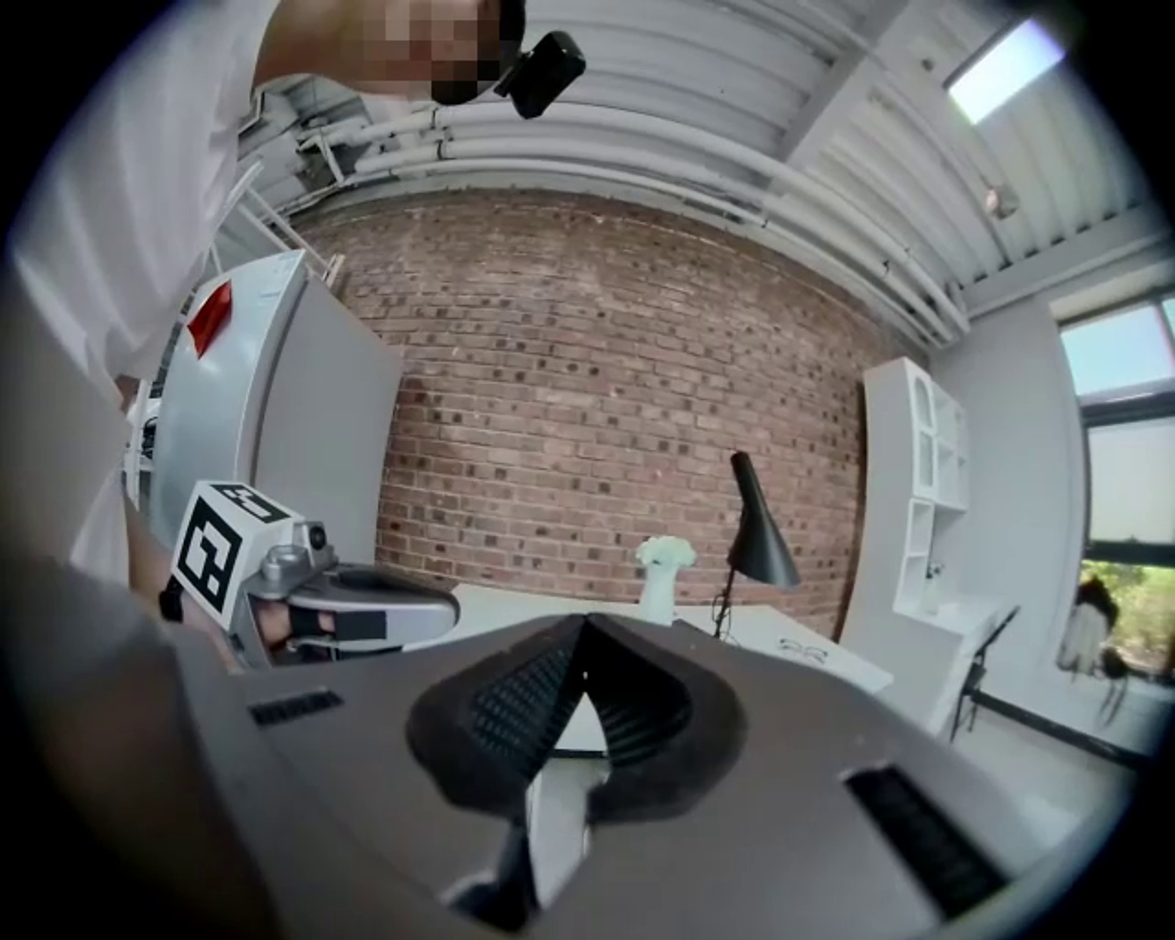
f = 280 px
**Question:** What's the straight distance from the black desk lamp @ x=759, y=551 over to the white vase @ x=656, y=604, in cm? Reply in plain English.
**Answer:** Roughly 27.9 cm.

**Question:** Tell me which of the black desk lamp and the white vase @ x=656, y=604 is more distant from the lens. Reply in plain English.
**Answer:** The white vase is the farther one.

